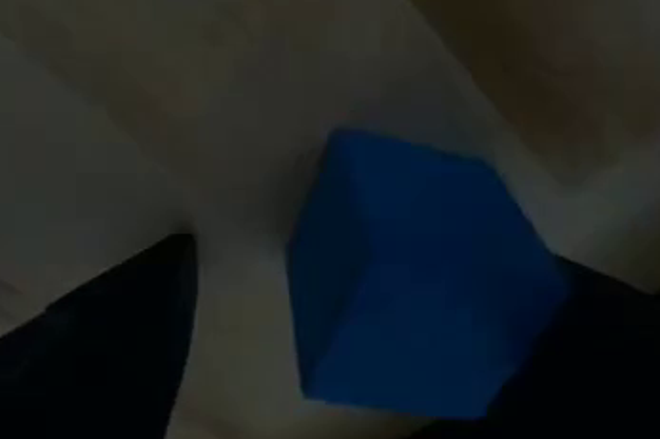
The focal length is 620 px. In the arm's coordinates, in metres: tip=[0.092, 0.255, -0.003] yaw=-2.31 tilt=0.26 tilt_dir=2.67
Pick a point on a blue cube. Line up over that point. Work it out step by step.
Blue cube: pixel (425, 274)
Spot straight below the gripper: (356, 260)
Error right in the image ≈ 0.005 m
Error up in the image ≈ 0.017 m (as if seen from straight overhead; perspective puts the point's pixel below the landing spot)
Image right, in the arm's axes = (cos(yaw), sin(yaw)) = (cos(-2.31), sin(-2.31)) = (-0.674, -0.739)
Image up, in the arm's axes = (-sin(yaw), cos(yaw)) = (0.739, -0.674)
Move = error right × image right + error up × image up = 0.005 × (-0.674, -0.739) + 0.017 × (0.739, -0.674) = (0.009, -0.015) m
Target = tip + move = (0.092, 0.255) + (0.009, -0.015) = (0.101, 0.240) m
Length of the move = √(0.009² + (-0.015)²) = 0.017 m
Lined up before moving (within 0.02 m)? 0.017 < 0.02, so yes
